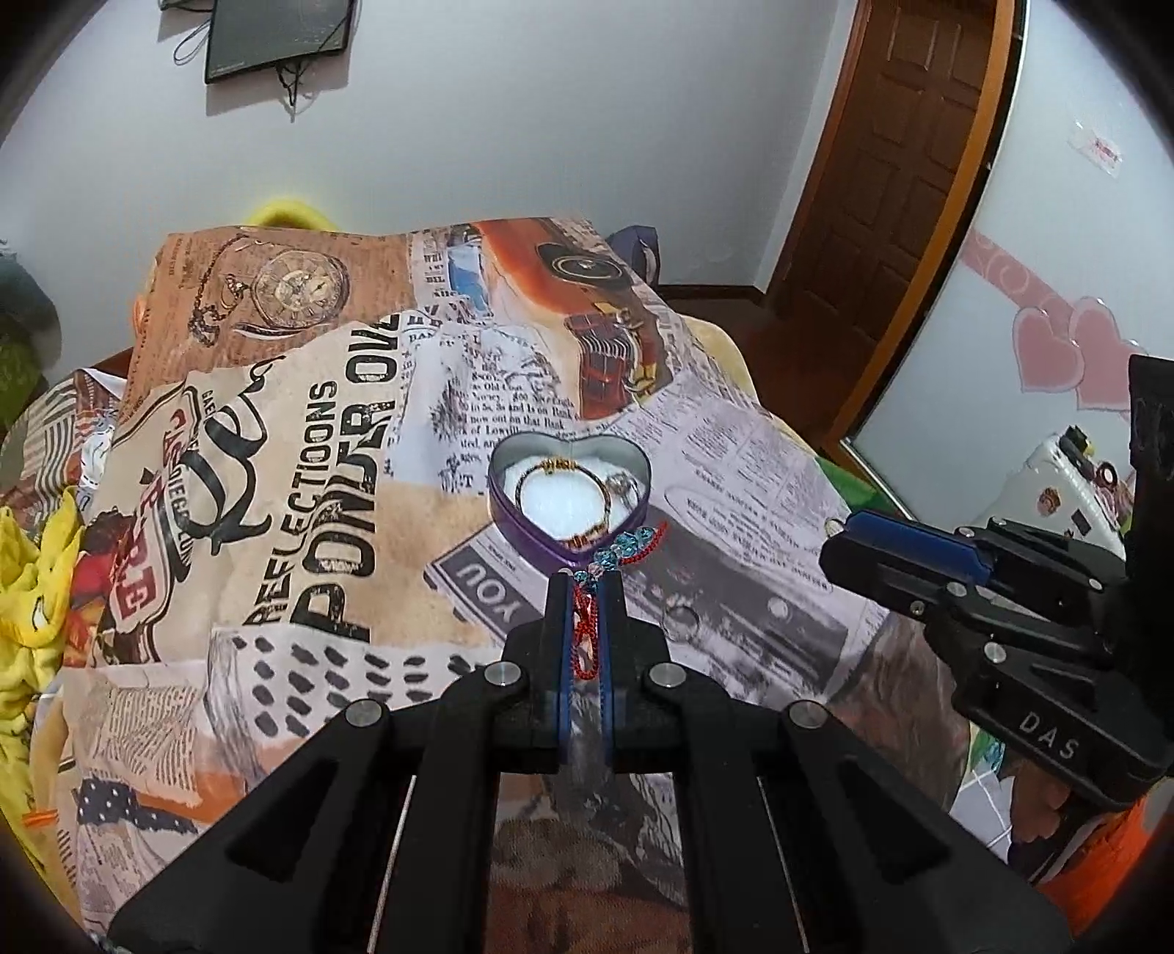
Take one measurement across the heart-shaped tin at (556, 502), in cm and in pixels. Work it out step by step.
Actual span ~ 9.2 cm
Edge pixels: (489, 500), (647, 507)
Apparent span = sqrt((647 - 489)**2 + (507 - 500)**2) = 158 px
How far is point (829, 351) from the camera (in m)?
1.766
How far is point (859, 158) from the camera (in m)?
1.276
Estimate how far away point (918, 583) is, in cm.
10.5
